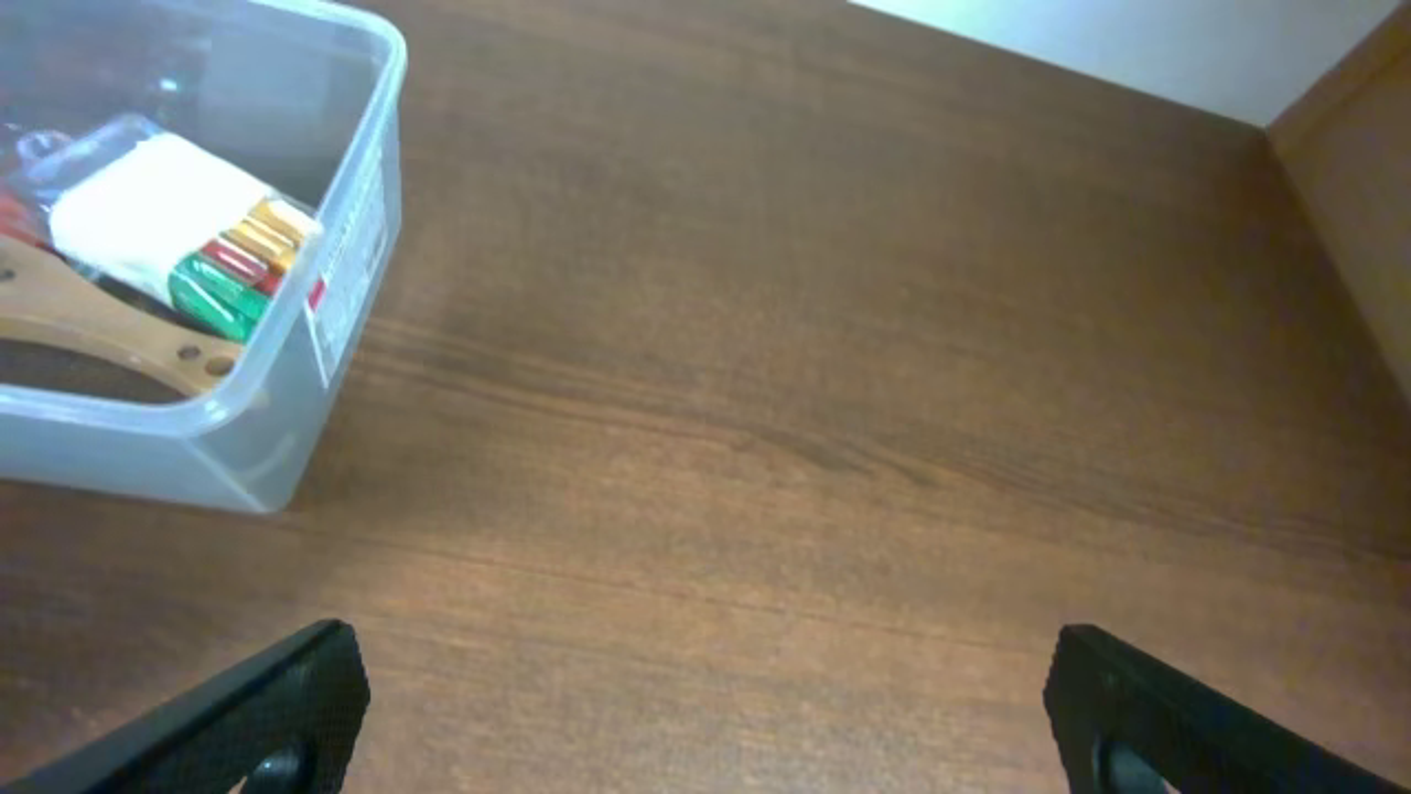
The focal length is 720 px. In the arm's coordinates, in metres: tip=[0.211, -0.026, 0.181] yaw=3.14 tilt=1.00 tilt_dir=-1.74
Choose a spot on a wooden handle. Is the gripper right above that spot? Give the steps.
Wooden handle: pixel (60, 312)
Where the gripper would land: (562, 767)
Offset right in the picture ≈ -0.209 m
Offset up in the picture ≈ 0.151 m
Picture right, in the arm's axes = (cos(yaw), sin(yaw)) = (cos(3.14), sin(3.14)) = (-1.000, 0.002)
Picture up, in the arm's axes = (-sin(yaw), cos(yaw)) = (-0.002, -1.000)
Move = offset right × picture right + offset up × picture up = -0.209 × (-1.000, 0.002) + 0.151 × (-0.002, -1.000) = (0.209, -0.151) m
Goal = tip + move = (0.211, -0.026) + (0.209, -0.151) = (0.420, -0.177) m
Distance to move = √(0.209² + (-0.151)²) = 0.258 m
Lined up (within 0.02 m)? 0.258 ≥ 0.02, so no
